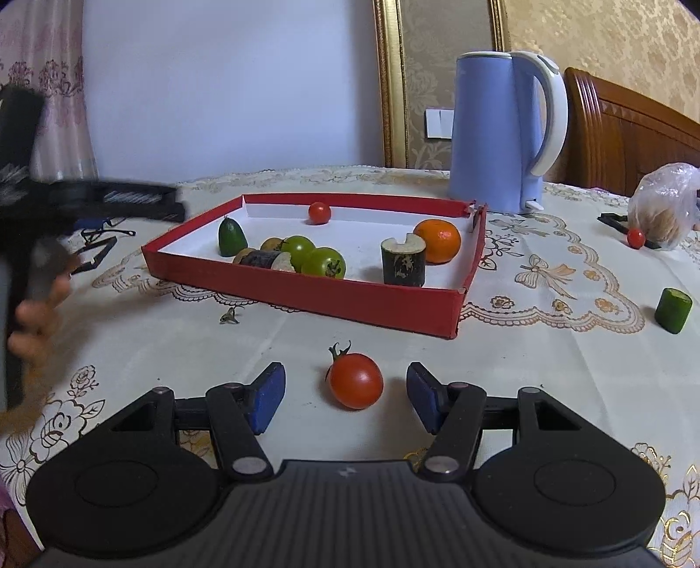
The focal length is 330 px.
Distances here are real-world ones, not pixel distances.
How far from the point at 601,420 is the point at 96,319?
1.294ft

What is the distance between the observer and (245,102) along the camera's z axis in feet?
3.041

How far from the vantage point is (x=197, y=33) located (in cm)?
78.8

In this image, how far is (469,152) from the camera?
1.308 feet

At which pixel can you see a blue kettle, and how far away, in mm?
(503,135), 357 mm

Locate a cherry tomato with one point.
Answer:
[635, 238]

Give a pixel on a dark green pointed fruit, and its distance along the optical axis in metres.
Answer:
[232,237], 0.320 metres

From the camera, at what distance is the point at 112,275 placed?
327mm

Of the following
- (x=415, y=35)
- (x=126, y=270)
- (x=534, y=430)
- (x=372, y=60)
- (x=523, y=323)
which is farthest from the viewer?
(x=372, y=60)

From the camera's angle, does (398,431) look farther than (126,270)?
No

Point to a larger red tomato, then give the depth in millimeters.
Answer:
(355,380), 137 millimeters

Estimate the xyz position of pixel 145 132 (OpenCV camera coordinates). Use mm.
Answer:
(-777, -619, 979)

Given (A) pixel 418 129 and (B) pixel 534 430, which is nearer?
(B) pixel 534 430

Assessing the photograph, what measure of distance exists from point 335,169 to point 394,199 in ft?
1.312

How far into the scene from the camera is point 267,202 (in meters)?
0.424

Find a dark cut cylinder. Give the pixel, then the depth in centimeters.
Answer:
(267, 261), 23.7 centimeters

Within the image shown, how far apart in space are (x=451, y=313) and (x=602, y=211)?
46.3cm

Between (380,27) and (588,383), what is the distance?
0.978 m

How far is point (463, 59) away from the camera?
350 mm

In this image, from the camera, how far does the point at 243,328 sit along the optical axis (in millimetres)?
223

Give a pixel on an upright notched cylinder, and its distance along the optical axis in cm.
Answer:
(404,261), 23.5 cm

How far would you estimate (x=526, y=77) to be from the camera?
308mm

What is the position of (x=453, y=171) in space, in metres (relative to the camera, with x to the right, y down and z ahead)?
(0.160, -0.181, 0.450)
